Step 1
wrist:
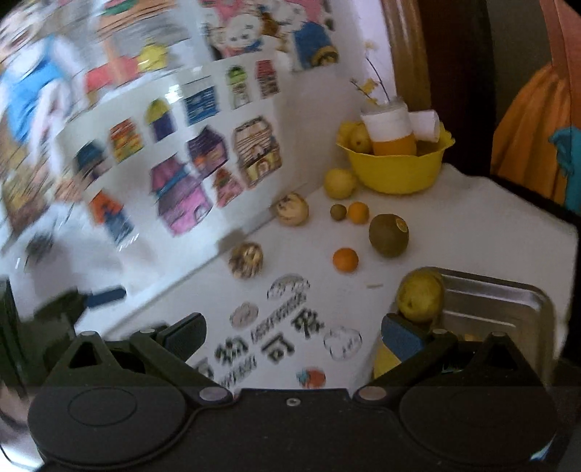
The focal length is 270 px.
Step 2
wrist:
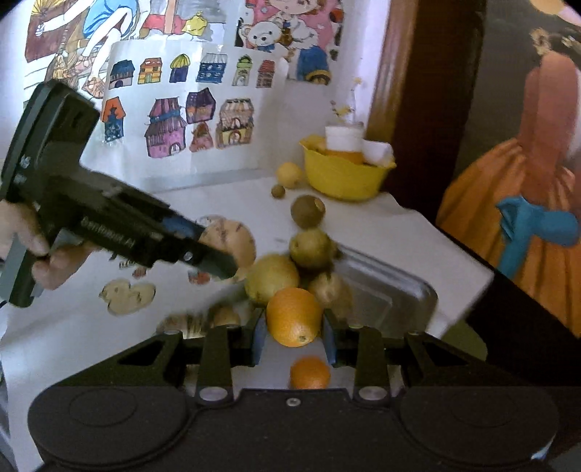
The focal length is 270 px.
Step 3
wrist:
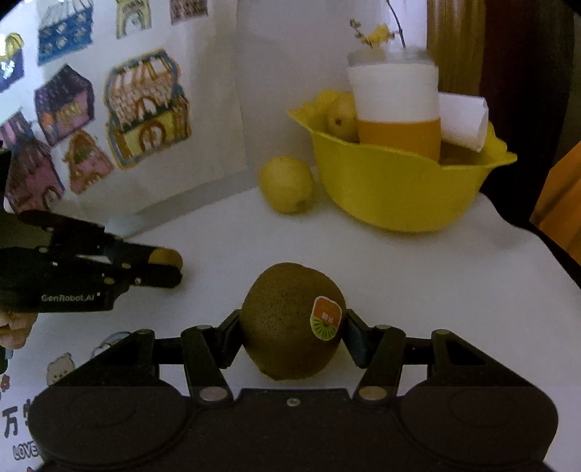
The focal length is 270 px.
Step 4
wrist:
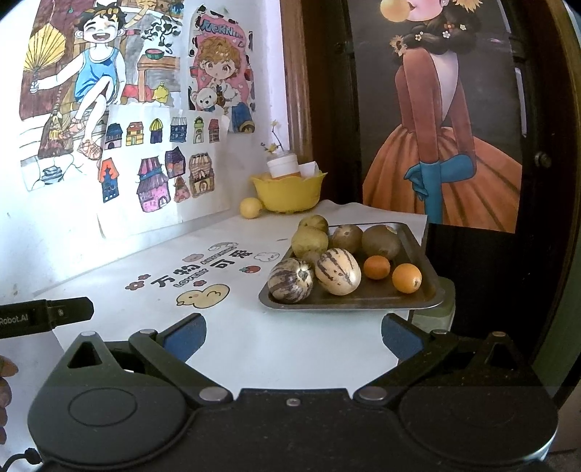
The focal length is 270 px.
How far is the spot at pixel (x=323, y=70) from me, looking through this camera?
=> 79.7 cm or so.
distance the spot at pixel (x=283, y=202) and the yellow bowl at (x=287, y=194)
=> 2.5 cm or so.
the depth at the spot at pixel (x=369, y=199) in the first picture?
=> Somewhere near 46.2 cm.
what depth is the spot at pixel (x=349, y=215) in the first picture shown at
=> It's 42.1 cm away.
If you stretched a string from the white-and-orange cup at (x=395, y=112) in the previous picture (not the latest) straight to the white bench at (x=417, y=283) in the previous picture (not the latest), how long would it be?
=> About 13.9 cm, straight-line.
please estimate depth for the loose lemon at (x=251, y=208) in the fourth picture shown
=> 67.8 cm, roughly.
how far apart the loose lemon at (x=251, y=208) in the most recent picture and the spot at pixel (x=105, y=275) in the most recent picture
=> About 39.7 cm.
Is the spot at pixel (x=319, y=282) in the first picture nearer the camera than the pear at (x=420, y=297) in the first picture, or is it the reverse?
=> The pear at (x=420, y=297) in the first picture, it seems.
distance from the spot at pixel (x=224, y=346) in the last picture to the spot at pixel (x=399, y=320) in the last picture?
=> About 17.2 cm, straight-line.
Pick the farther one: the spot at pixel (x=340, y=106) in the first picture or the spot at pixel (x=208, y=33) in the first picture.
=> I'd go with the spot at pixel (x=340, y=106) in the first picture.
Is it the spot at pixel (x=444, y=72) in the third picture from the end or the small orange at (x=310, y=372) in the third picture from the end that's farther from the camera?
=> The spot at pixel (x=444, y=72) in the third picture from the end, by depth.
